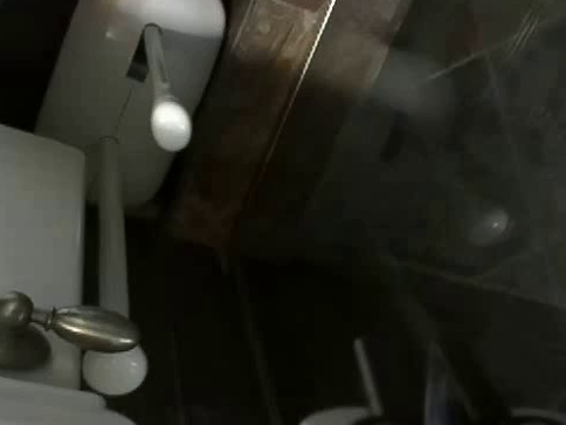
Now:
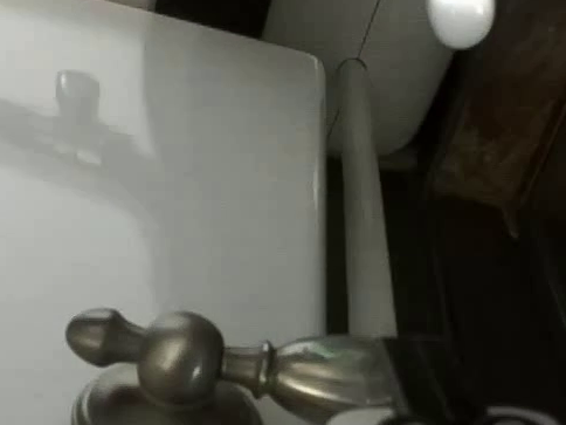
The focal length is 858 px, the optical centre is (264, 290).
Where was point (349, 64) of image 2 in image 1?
[105, 140]
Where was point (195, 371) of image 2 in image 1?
[20, 317]
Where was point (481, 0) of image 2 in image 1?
[183, 125]
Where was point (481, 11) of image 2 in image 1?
[183, 131]
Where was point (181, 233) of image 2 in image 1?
[2, 257]
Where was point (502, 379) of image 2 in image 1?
[204, 365]
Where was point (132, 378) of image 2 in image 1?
out of view
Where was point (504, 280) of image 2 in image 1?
[213, 301]
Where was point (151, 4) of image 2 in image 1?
out of view
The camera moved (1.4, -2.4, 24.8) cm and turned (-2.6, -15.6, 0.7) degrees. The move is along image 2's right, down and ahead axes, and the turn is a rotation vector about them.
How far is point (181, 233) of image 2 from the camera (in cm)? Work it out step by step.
In image 1: (2, 257)
Lens distortion: small
With the camera's turn undone = (2, 257) rotated by (2.6, 15.6, -0.7) degrees = (242, 222)
Parallax in x = 242 - 181 = 61 px
Pixels from centre = 242 - 264 = -22 px
Depth = (focal length * move right - pixels from centre * move ahead) / parallax = (858 * 1.4 - (-22) * 24.8) / 61 = (1201.2 - (-545.6)) / 61 = 1746.8 / 61 = 28.6 cm
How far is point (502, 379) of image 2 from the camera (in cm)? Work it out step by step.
In image 1: (204, 365)
Lens distortion: small
With the camera's turn undone = (204, 365) rotated by (2.6, 15.6, -0.7) degrees = (441, 326)
Parallax in x = 441 - 502 = -61 px
Pixels from centre = 441 - 264 = 177 px
Depth = (focal length * move right - pixels from centre * move ahead) / parallax = (858 * 1.4 - 177 * 24.8) / (-61) = (1201.2 - 4389.6) / (-61) = -3188.4 / (-61) = 52.3 cm
